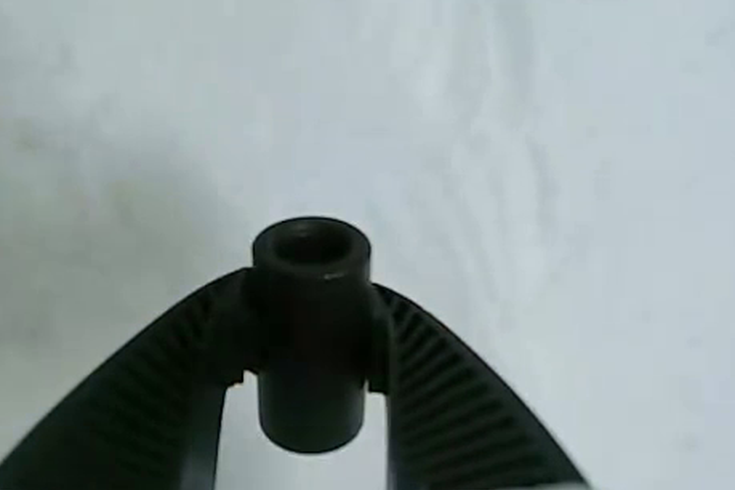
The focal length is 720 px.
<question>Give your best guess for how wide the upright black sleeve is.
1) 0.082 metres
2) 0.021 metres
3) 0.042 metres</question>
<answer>2</answer>
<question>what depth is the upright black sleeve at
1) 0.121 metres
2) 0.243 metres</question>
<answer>1</answer>
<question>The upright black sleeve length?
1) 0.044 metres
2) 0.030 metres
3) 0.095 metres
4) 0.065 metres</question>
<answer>1</answer>
